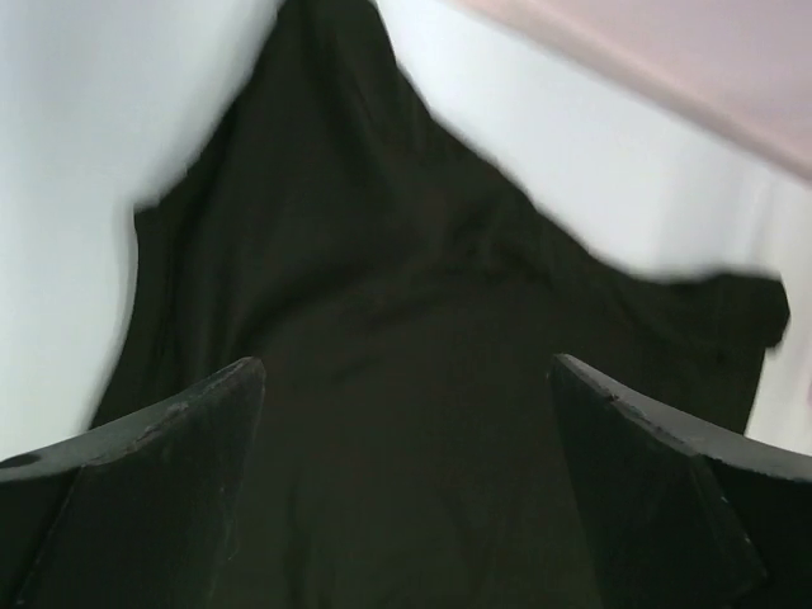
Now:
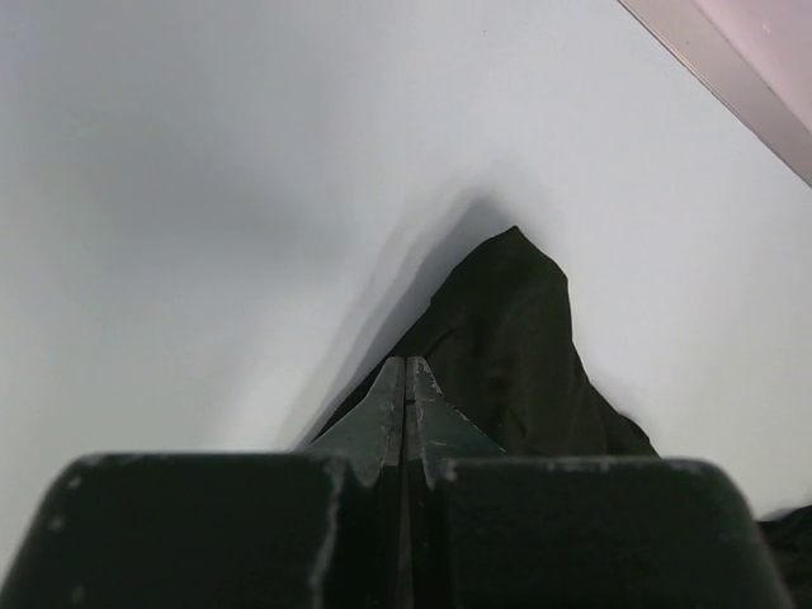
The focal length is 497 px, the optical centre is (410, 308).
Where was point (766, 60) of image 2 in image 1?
out of view
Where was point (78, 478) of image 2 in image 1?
on the gripper
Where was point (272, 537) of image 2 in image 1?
on the gripper
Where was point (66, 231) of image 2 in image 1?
out of view
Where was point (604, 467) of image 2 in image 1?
on the gripper
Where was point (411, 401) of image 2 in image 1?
on the gripper
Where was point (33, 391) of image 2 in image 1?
out of view
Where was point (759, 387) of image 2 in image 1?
[562, 218]
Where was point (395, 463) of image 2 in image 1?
on the gripper
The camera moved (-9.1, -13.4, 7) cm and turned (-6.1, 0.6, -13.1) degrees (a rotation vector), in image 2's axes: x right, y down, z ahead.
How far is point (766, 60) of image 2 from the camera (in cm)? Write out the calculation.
Same point in image 1: out of view, so can't triangulate
Depth by eye ≈ 22.8 cm
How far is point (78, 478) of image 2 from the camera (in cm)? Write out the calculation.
Same point in image 1: it moves with the camera, so can't triangulate
Depth by eye ≈ 3.4 cm
